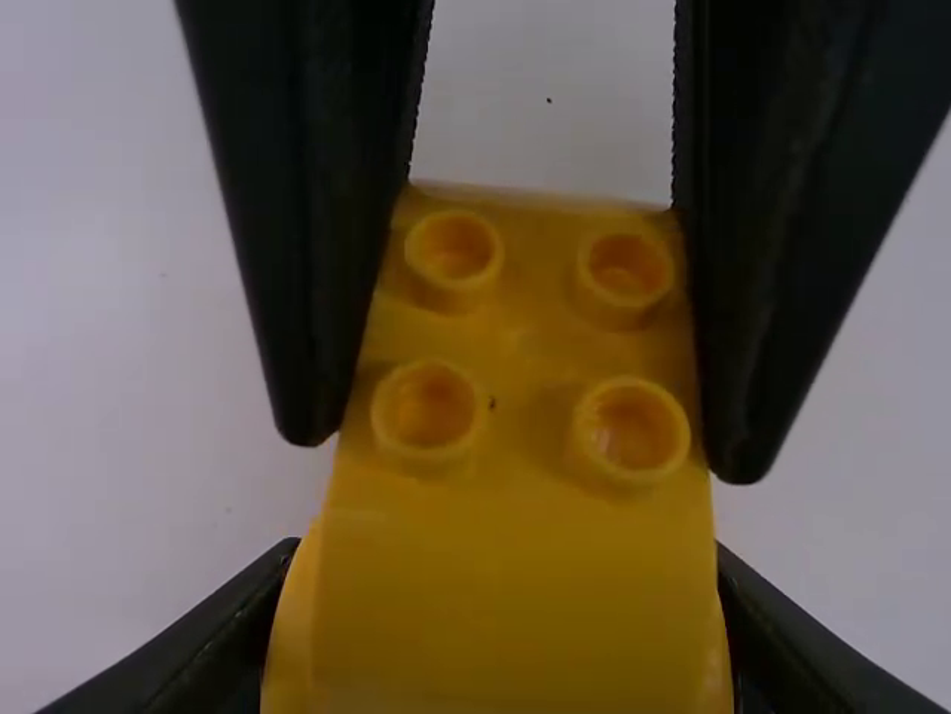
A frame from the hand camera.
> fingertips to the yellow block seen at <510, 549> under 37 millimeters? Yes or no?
No.
